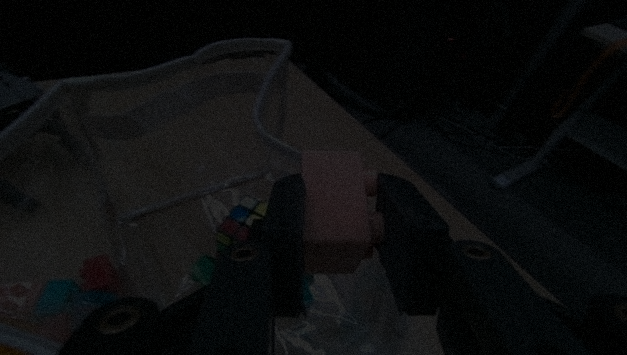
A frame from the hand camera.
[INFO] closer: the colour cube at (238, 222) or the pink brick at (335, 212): The pink brick
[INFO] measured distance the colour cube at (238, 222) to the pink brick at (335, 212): 24.2 centimetres
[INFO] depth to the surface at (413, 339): 33.1 centimetres
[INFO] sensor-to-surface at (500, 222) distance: 143.9 centimetres
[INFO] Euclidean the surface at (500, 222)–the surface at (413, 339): 133.3 centimetres
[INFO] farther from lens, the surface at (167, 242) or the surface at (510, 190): The surface at (510, 190)
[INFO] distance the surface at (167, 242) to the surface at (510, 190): 171.4 centimetres
